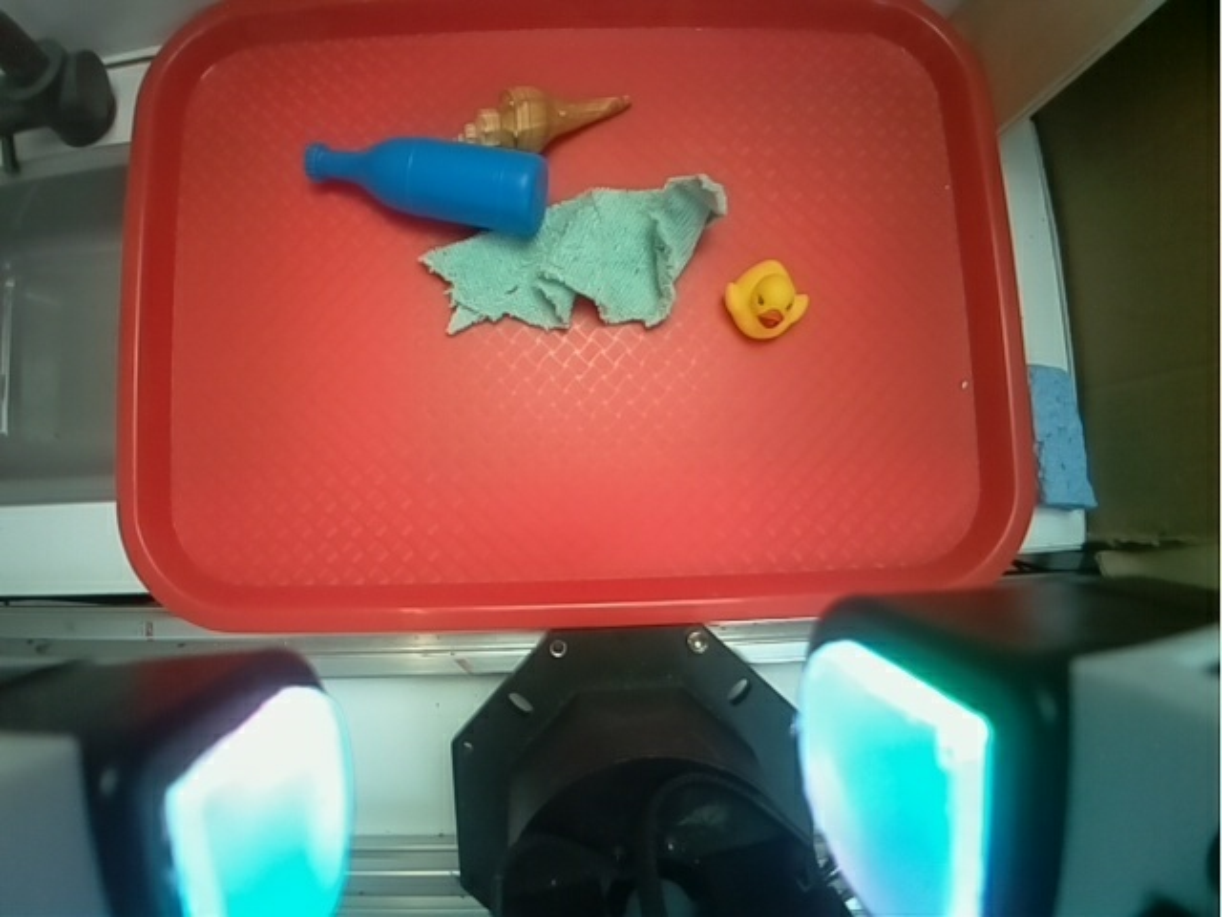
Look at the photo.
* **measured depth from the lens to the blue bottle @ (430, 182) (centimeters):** 26.3
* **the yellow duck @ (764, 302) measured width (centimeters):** 3.1
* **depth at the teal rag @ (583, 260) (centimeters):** 27.8
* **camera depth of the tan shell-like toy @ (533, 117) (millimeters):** 269
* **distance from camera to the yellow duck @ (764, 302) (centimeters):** 27.6
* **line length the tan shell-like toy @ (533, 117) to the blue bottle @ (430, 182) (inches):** 2.1
